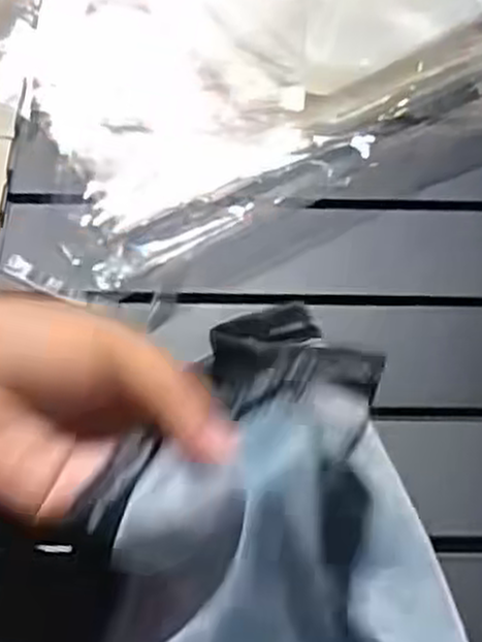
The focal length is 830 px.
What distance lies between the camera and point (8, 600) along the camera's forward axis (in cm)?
33.4

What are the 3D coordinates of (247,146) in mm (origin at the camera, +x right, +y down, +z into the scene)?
(3, -93, 435)

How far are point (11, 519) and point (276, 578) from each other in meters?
0.143

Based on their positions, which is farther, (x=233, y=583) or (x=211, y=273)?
(x=211, y=273)

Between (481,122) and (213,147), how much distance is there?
0.489 feet

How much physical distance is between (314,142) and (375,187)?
0.040 m

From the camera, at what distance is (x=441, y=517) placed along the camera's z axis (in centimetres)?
35.0

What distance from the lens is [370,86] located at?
443mm

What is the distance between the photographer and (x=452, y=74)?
46.5 cm

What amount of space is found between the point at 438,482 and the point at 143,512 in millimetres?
152

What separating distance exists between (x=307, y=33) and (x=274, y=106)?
65mm

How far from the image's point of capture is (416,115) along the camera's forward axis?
457mm

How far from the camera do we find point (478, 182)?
0.436m

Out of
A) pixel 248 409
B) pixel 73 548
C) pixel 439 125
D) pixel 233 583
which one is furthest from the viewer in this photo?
pixel 439 125

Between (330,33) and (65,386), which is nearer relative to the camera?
(65,386)

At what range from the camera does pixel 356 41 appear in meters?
0.477

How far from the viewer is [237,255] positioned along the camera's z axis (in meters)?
0.403

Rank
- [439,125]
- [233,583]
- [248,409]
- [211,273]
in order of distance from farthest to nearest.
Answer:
[439,125] → [211,273] → [248,409] → [233,583]

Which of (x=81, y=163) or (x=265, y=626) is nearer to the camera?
(x=265, y=626)

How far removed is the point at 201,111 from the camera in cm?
44.8

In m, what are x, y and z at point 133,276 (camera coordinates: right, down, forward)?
(-0.050, -0.021, 0.388)

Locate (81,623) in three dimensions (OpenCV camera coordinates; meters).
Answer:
(-0.063, 0.118, 0.328)

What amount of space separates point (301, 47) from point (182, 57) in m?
0.068
